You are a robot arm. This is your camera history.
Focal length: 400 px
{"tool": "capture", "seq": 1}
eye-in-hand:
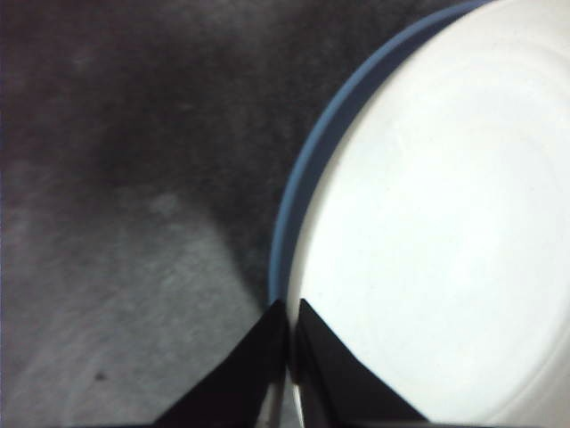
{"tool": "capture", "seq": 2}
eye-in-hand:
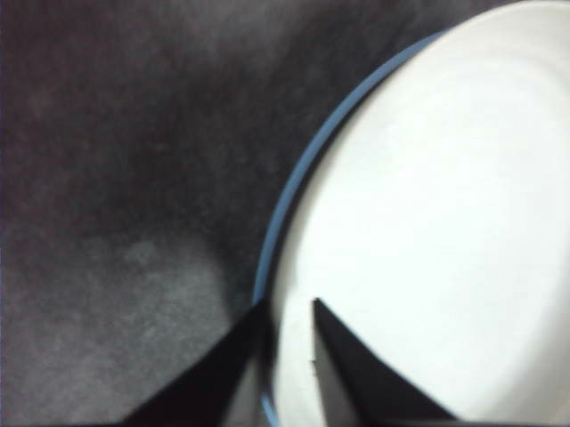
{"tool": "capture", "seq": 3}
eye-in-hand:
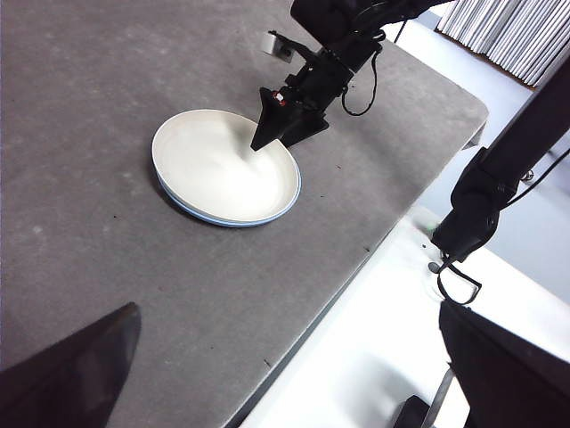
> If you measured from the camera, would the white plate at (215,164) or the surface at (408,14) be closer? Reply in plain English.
The surface at (408,14) is nearer.
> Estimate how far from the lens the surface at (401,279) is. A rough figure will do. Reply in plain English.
Around 0.55 meters.
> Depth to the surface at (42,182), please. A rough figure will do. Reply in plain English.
I'd estimate 0.48 meters.
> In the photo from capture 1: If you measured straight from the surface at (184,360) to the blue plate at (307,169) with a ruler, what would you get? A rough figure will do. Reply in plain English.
It comes to 0.09 meters.
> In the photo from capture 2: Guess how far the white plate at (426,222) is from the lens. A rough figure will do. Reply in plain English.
Its depth is about 0.16 meters.
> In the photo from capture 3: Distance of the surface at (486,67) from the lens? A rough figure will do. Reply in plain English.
Roughly 3.09 meters from the viewpoint.
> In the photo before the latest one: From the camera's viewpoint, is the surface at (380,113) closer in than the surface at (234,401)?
No
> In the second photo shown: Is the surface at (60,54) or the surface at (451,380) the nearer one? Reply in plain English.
The surface at (60,54), it seems.
